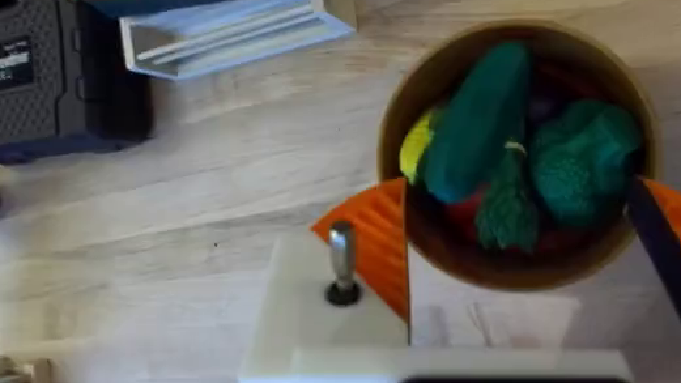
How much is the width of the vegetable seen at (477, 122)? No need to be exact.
4 cm.
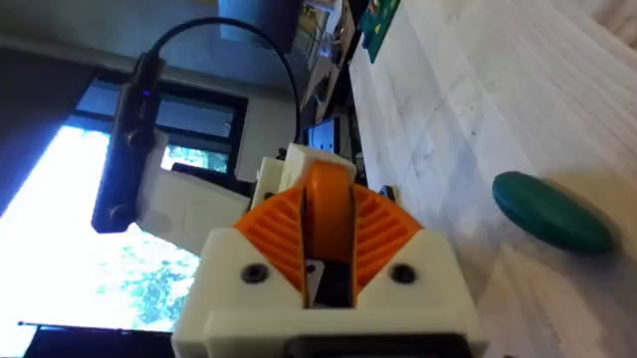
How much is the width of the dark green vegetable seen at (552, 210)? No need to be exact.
3 cm.
